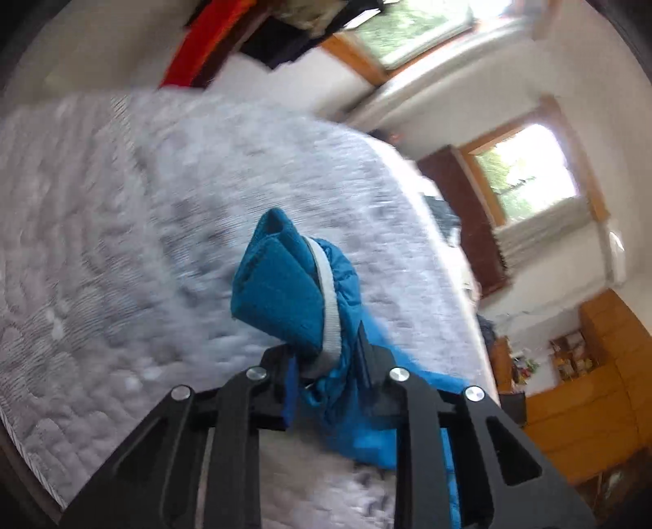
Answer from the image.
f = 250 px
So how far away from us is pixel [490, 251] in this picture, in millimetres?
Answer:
approximately 2576 millimetres
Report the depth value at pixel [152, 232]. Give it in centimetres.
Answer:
approximately 16.0 centimetres
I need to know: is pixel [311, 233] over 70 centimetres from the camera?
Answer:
no
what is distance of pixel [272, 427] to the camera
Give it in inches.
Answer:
approximately 2.6 inches
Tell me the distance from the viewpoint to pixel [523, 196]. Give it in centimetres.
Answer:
approximately 226.7 centimetres
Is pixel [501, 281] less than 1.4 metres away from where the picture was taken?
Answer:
no
